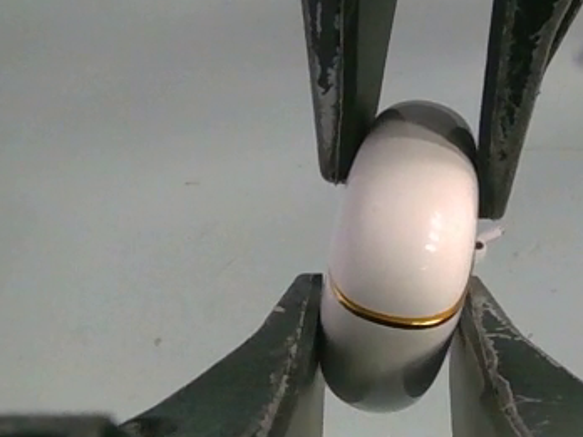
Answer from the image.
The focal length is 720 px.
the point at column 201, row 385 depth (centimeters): 9.4
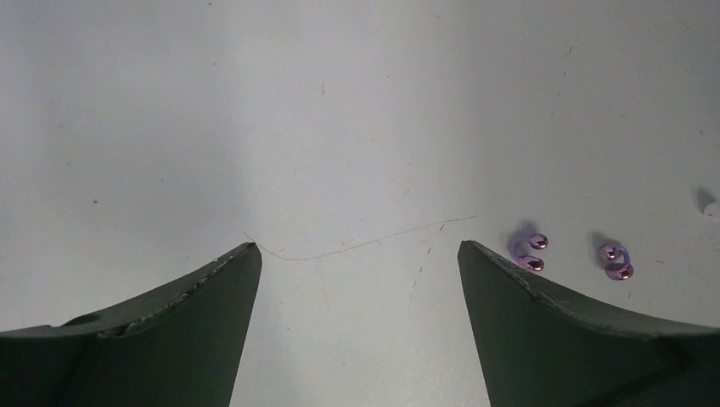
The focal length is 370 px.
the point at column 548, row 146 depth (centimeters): 26.8
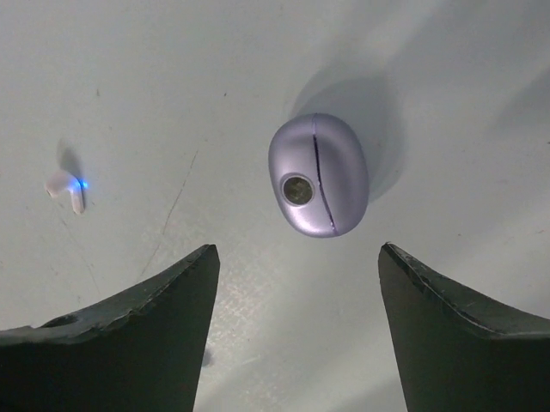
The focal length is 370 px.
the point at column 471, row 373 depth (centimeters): 6.7
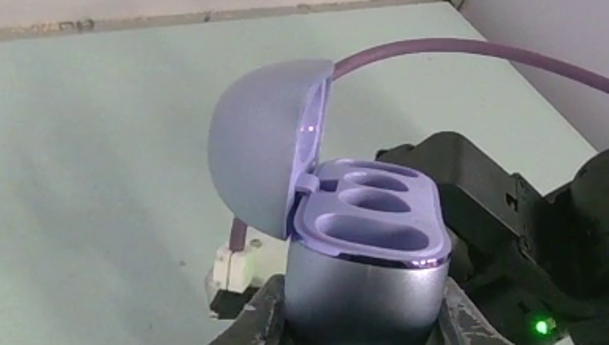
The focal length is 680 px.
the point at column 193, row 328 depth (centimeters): 46.6
